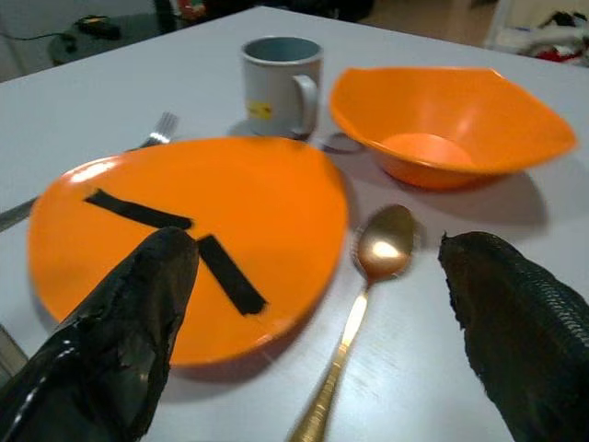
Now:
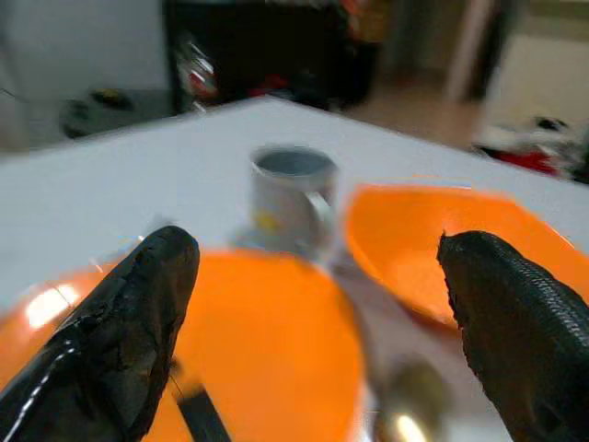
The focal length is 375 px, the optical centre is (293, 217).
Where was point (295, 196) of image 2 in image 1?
[283, 75]
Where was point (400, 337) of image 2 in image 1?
[384, 195]
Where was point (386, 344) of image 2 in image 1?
[371, 201]
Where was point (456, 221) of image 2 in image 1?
[440, 95]
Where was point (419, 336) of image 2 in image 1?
[401, 194]
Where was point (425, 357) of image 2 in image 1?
[405, 208]
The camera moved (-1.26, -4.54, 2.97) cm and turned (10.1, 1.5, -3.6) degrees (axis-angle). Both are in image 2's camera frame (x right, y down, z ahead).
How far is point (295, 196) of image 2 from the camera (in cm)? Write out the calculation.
In image 1: (283, 75)
Lens distortion: small
Without the rotation = (283, 75) rotated by (-10.1, -1.5, 3.6) degrees = (280, 146)
Parallax in y = 146 − 196 = -50 px
Pixels from centre = 146 − 217 = -71 px
Depth = (focal length × move down − pixels from centre × move ahead) ÷ parallax = (375 × (-4.54) − (-71) × 2.97) ÷ (-50) = (-1702.5 − (-210.87)) ÷ (-50) = -1491.63 ÷ (-50) = 29.8 cm
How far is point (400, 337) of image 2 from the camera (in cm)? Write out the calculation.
In image 1: (384, 195)
Lens distortion: small
Without the rotation = (384, 195) rotated by (-10.1, -1.5, 3.6) degrees = (373, 267)
Parallax in y = 267 − 337 = -70 px
Pixels from centre = 267 − 217 = 50 px
Depth = (focal length × move down − pixels from centre × move ahead) ÷ parallax = (375 × (-4.54) − 50 × 2.97) ÷ (-70) = (-1702.5 − 148.5) ÷ (-70) = -1851 ÷ (-70) = 26.4 cm
